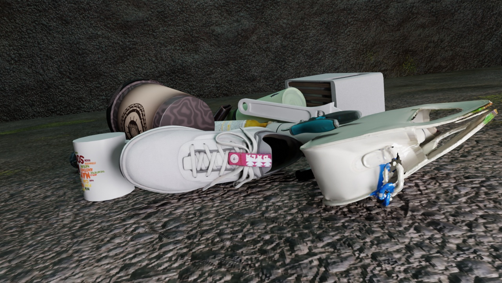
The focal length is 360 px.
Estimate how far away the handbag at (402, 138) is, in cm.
42.3
